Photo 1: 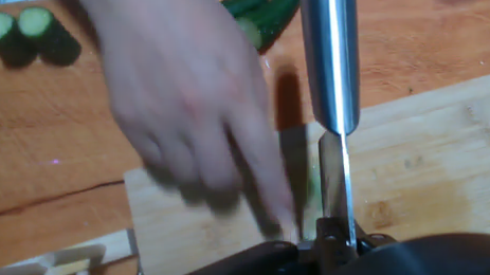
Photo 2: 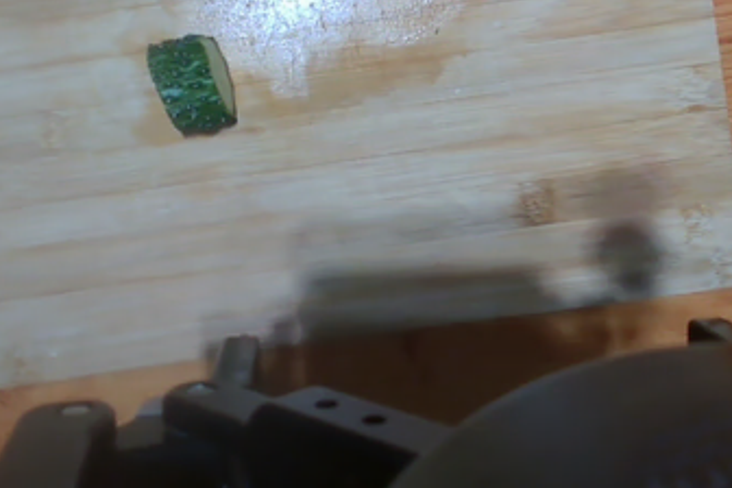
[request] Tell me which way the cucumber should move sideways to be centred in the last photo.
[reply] right
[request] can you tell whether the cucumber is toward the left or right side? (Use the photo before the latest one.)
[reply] left
